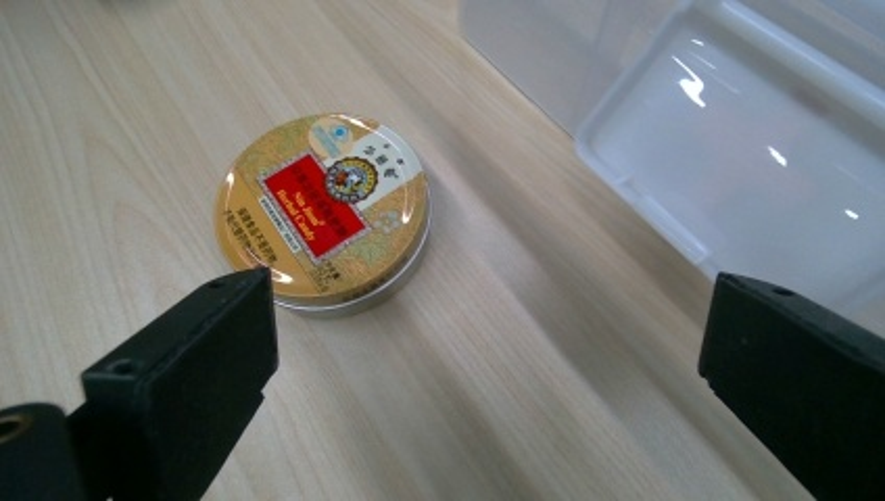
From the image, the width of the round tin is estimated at 6.9 centimeters.
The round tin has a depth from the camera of 14.8 centimeters.
